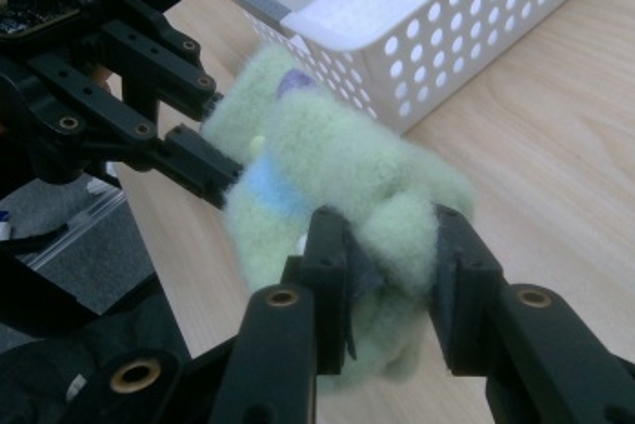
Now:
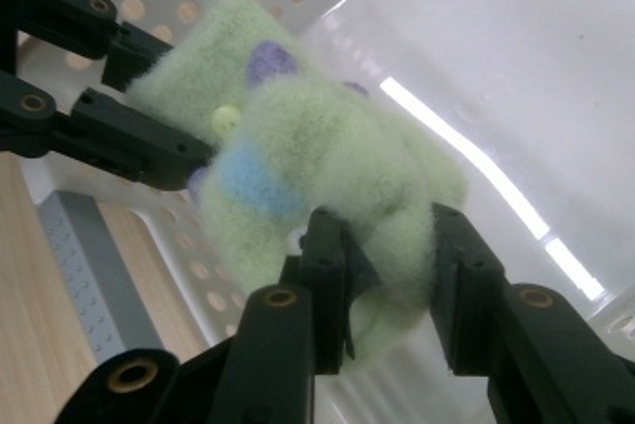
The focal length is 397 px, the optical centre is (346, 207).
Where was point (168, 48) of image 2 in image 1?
moved
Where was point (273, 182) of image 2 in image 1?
moved
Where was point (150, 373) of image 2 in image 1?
on the gripper
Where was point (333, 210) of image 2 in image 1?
moved
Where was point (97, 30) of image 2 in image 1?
moved
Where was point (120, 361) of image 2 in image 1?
on the gripper
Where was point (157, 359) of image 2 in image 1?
on the gripper
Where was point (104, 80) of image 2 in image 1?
moved
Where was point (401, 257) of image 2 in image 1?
moved
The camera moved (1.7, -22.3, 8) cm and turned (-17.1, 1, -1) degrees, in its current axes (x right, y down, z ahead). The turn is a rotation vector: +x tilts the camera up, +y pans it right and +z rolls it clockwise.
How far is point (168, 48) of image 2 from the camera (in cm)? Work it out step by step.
Match in image 1: it moved, so can't triangulate
Depth ≈ 13.0 cm
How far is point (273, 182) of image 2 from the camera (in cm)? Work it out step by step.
Match in image 1: it moved, so can't triangulate
Depth ≈ 9.4 cm
